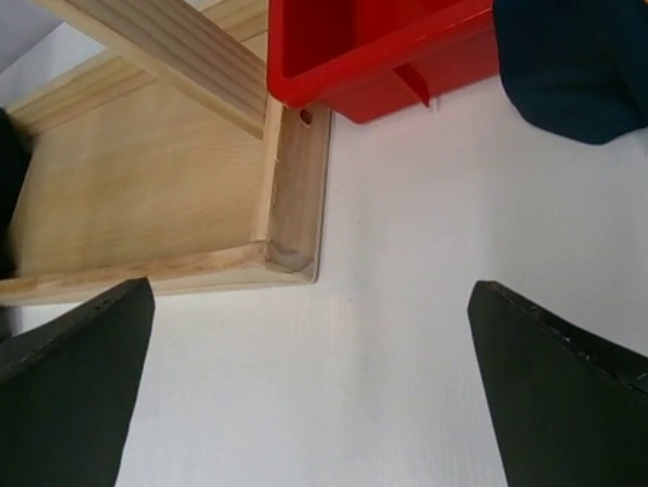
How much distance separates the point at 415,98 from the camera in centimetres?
36.4

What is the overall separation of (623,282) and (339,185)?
19.7 cm

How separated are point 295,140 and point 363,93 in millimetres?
59

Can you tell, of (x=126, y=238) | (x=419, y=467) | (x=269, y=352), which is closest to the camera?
(x=419, y=467)

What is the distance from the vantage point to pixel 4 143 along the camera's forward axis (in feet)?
2.13

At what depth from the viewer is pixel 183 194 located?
50.3cm

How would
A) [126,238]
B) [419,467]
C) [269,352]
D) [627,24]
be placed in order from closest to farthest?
[627,24], [419,467], [269,352], [126,238]

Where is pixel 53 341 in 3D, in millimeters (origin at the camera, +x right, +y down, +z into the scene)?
(-48, 17, 94)

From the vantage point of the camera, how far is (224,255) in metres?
0.36

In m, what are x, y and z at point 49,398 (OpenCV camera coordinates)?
(-0.046, 0.026, 0.089)

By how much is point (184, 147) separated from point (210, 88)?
197mm

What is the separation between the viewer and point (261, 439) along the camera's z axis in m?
0.38

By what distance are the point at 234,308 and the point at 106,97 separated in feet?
1.10

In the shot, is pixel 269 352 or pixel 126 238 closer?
pixel 269 352

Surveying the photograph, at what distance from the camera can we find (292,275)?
1.208ft

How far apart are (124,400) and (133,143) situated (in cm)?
51.1

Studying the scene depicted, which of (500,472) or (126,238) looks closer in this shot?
(500,472)

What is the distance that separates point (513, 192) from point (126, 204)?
394 millimetres

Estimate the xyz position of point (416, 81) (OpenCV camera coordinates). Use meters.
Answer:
(0.056, -0.100, 0.342)

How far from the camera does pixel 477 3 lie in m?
0.27

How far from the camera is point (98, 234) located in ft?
1.89

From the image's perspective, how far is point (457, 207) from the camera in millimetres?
348

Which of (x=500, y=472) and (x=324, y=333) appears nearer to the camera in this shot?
(x=500, y=472)
